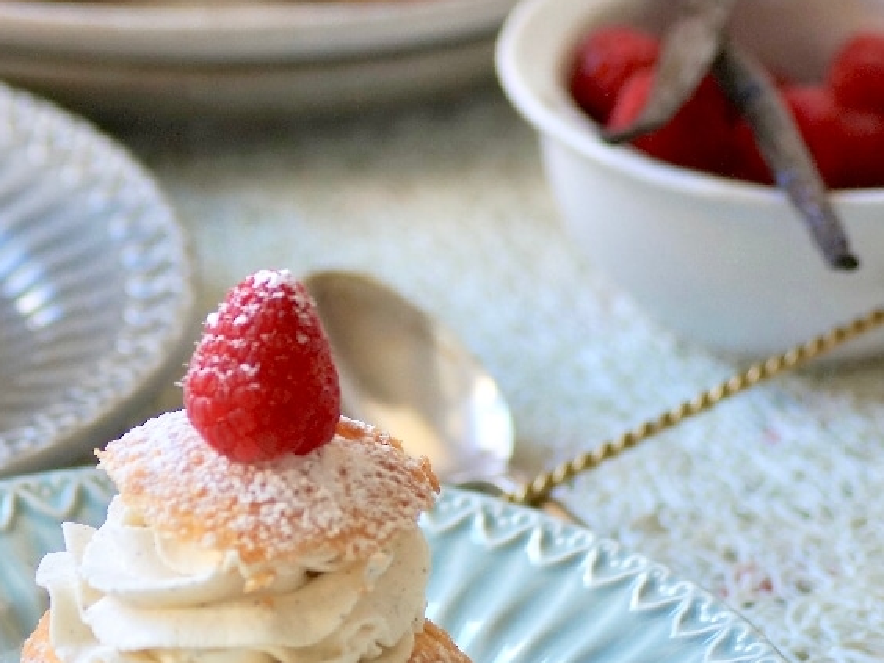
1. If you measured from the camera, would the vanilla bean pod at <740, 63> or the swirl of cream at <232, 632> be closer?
The swirl of cream
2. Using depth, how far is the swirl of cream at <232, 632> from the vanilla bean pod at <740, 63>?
212 mm
